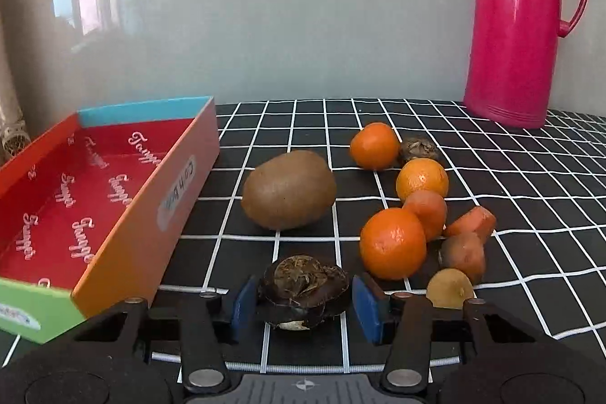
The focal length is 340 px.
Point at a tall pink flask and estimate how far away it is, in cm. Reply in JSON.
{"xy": [518, 16], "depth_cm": 33.0}
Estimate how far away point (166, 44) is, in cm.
45.2
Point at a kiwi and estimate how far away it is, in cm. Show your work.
Pixel: (289, 192)
Opposite edges: (246, 213), (331, 171)
Apparent span = √((331 − 246)² + (213 − 171)²) = 95 px
True span ≈ 6.3 cm
Distance = focal length × true span ÷ apparent span = 340 × 6.3 ÷ 95 = 22.5 cm
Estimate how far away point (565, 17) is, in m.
0.404
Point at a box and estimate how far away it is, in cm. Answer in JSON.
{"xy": [75, 229], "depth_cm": 22.9}
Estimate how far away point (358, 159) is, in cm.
28.8
